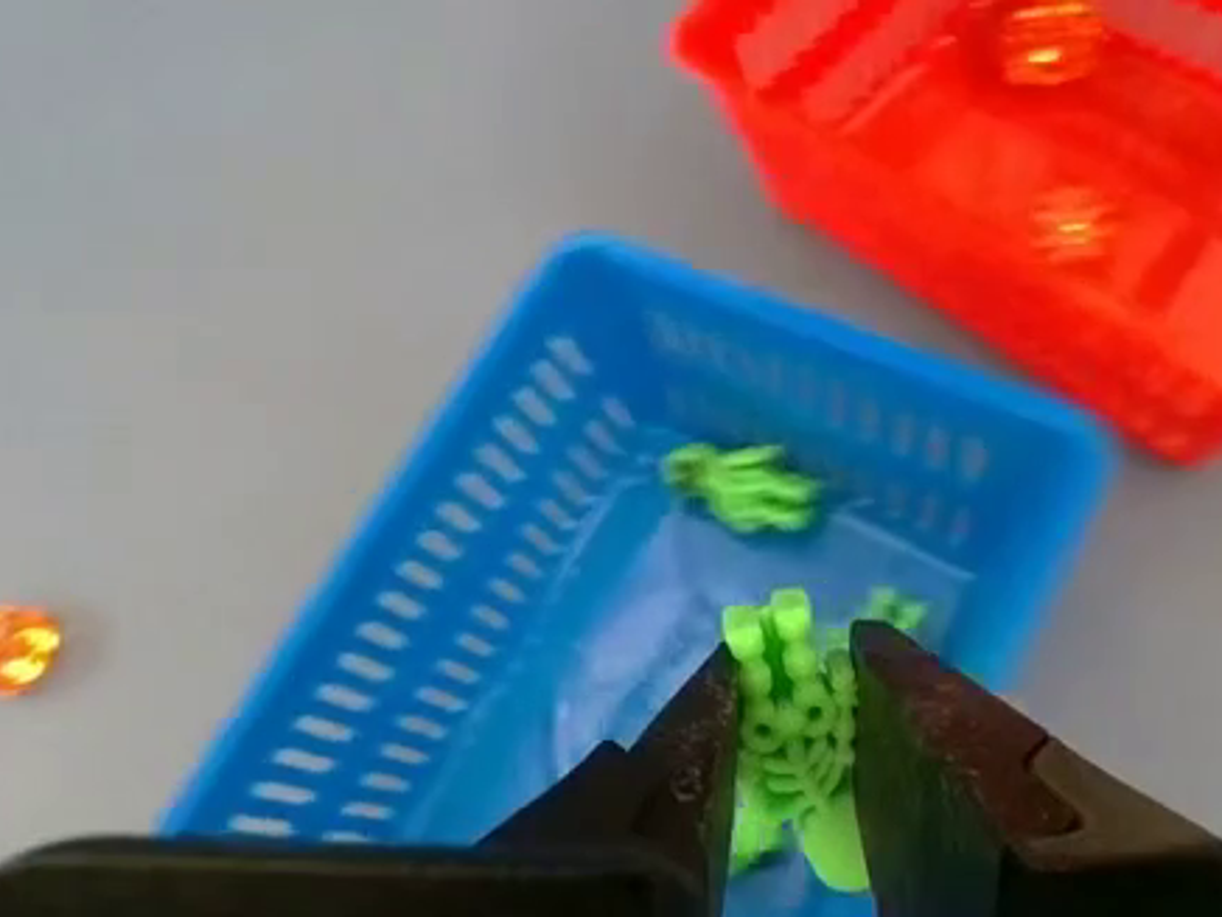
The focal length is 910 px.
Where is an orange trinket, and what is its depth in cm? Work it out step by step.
Pixel: (7, 646)
Endpoints: (9, 607), (9, 694)
Span in pixels = 694 − 607 = 87 px
Actual span ≈ 2.3 cm
Depth = focal length × actual span ÷ span in pixels = 910 × 2.3 ÷ 87 = 24.1 cm
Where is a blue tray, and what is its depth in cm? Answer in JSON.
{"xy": [505, 629], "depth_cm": 20.9}
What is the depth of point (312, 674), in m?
0.169
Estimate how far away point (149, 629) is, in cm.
24.3
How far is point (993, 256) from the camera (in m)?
0.168
